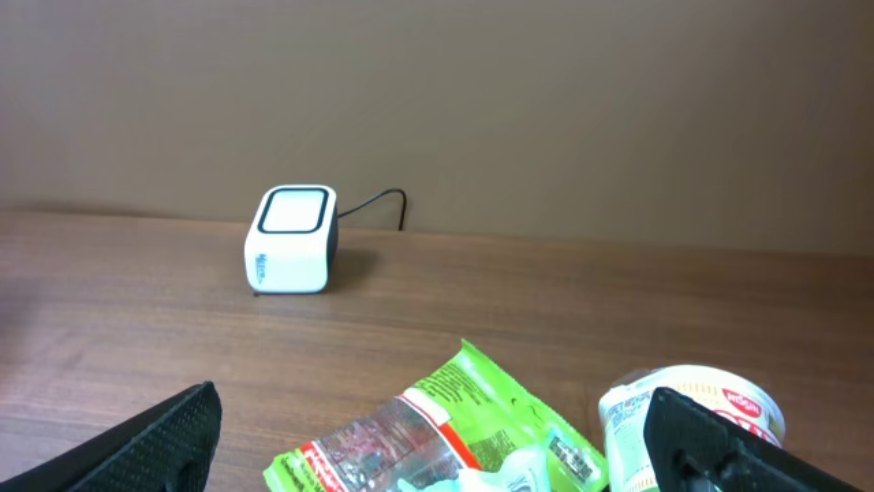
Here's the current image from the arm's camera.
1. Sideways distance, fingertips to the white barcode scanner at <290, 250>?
left by 155 mm
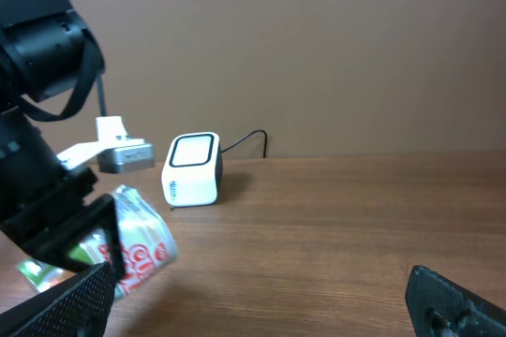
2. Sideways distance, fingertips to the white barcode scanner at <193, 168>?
left by 110 mm
